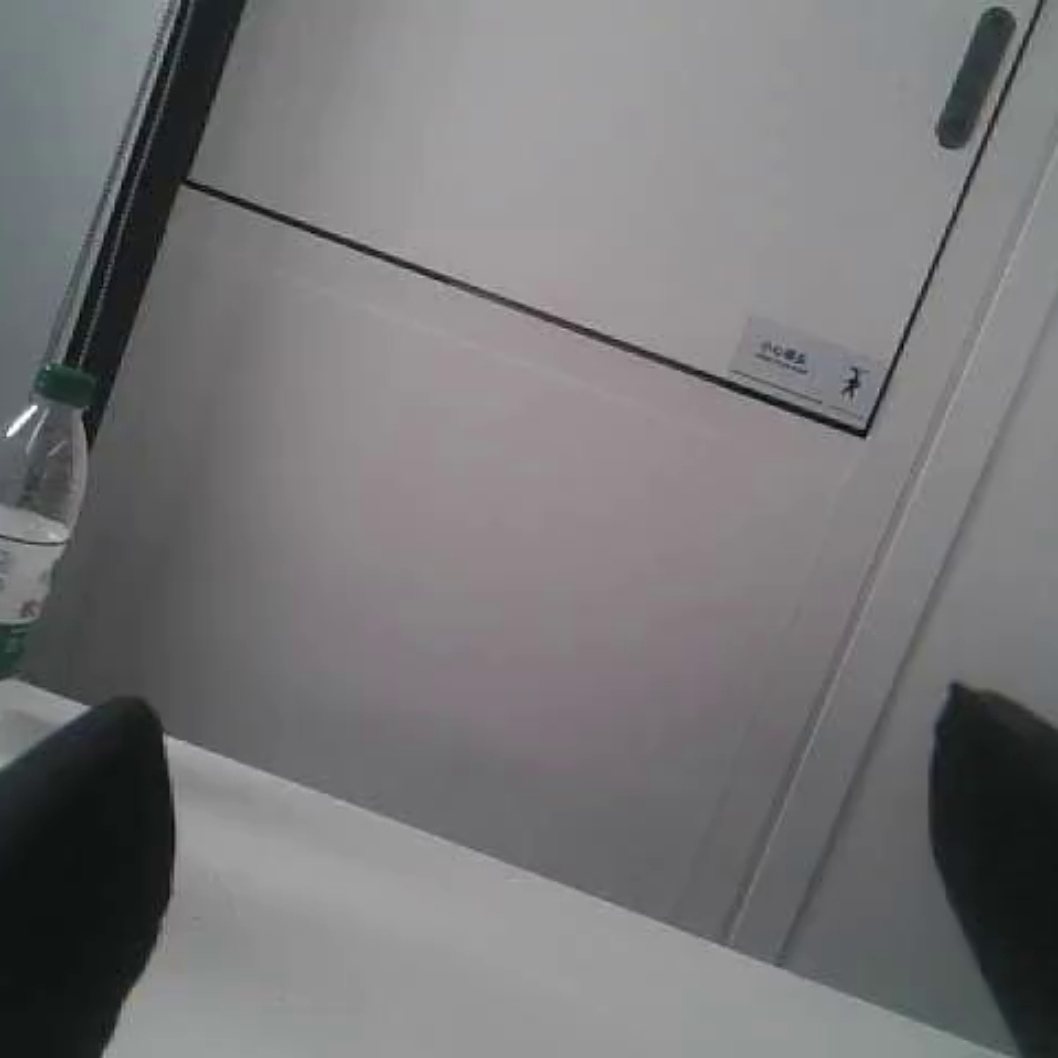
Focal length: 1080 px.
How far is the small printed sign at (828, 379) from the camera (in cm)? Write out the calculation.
True size ~ 13.3 cm
Opposite edges: (741, 346), (876, 398)
Size in the image = sqrt((876 - 741)**2 + (398 - 346)**2) = 145 px
Depth = focal length * true size / size in the image = 1080 * 13.3 / 145 = 99.1 cm
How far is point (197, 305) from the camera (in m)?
1.031
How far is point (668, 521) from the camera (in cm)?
101.3
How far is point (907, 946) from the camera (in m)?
1.021
